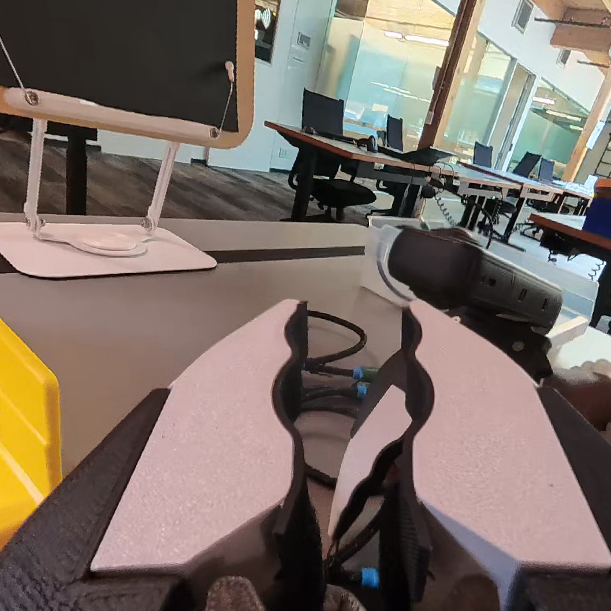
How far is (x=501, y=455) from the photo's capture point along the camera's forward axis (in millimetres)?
73

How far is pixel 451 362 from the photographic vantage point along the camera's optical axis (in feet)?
0.319

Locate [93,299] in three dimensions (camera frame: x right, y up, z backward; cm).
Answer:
(-20.2, 0.3, -48.0)

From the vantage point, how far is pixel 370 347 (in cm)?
51.2

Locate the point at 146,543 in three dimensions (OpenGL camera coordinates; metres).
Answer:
(-0.022, -0.034, -0.066)

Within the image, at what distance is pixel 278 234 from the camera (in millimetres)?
868

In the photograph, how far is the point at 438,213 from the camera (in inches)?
188.02

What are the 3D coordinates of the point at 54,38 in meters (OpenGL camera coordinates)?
(-0.225, 0.242, -0.478)

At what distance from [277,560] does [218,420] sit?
27 millimetres

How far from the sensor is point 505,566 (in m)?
0.057

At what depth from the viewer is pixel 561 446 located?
0.074 meters

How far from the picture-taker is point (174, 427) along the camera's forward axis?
0.086 meters

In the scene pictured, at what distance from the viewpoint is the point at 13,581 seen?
63 mm
